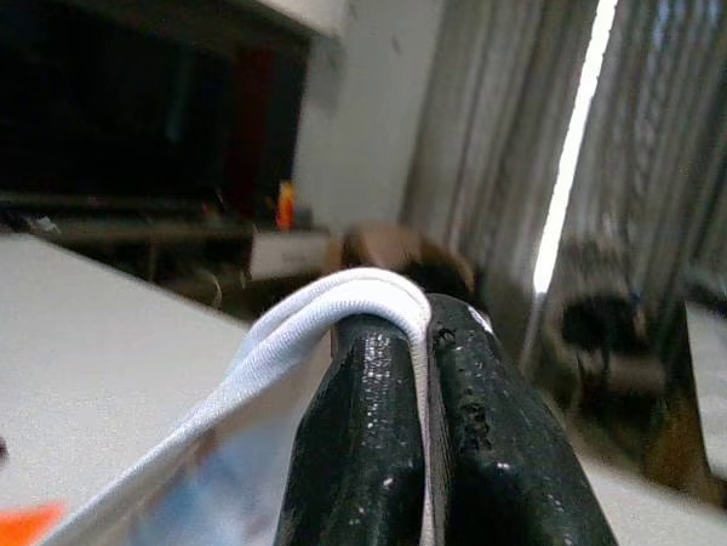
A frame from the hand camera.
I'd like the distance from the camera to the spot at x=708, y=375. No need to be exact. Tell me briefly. The camera sees the spot at x=708, y=375 at a depth of 108 cm.
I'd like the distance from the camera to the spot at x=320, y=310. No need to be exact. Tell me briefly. The camera sees the spot at x=320, y=310 at a depth of 9 cm.
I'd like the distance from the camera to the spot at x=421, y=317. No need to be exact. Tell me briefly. The camera sees the spot at x=421, y=317 at a depth of 9 cm.
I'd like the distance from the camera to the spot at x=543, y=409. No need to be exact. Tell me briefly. The camera sees the spot at x=543, y=409 at a depth of 7 cm.
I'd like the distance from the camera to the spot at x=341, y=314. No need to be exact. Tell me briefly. The camera sees the spot at x=341, y=314 at a depth of 9 cm.
